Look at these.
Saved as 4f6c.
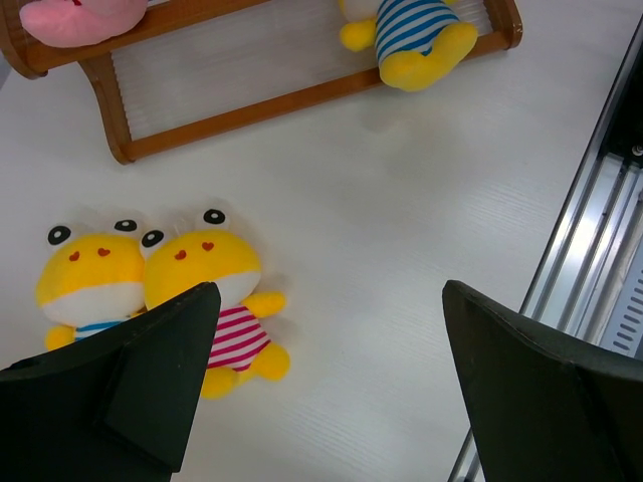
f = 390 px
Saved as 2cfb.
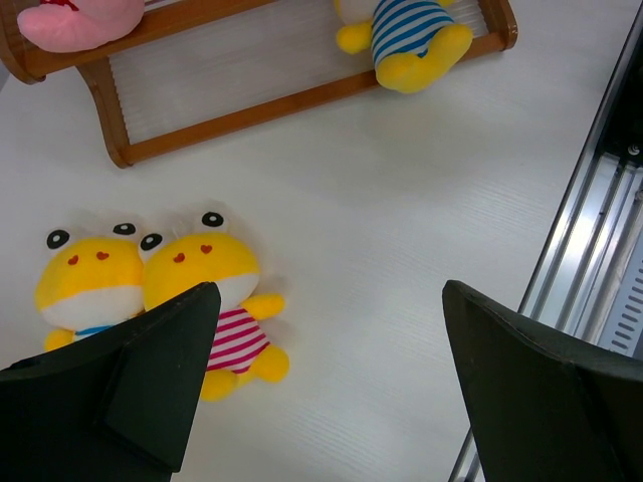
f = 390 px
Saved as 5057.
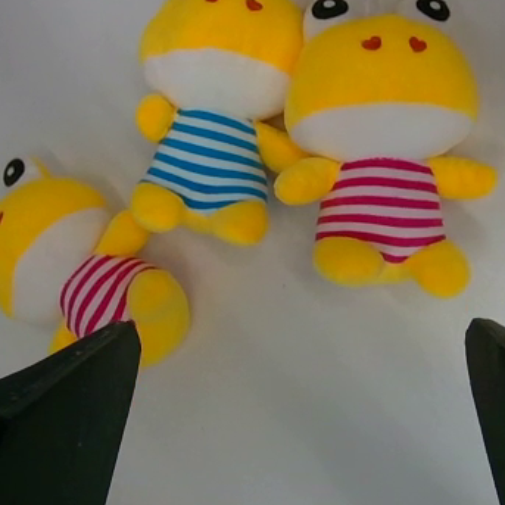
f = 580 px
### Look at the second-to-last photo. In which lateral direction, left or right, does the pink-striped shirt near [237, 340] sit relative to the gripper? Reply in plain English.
My answer: left.

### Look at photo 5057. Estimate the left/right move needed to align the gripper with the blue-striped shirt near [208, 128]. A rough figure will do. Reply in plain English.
6 cm left, approximately.

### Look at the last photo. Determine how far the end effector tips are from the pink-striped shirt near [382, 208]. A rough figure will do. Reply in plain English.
The pink-striped shirt near [382, 208] is 22 cm away.

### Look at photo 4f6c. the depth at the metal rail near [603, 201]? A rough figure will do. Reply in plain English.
Approximately 45 cm.

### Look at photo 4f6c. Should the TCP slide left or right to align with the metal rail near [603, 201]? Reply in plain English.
Right, judging by the image.

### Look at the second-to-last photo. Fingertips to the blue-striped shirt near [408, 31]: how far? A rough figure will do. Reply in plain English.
Around 34 cm to the blue-striped shirt near [408, 31].

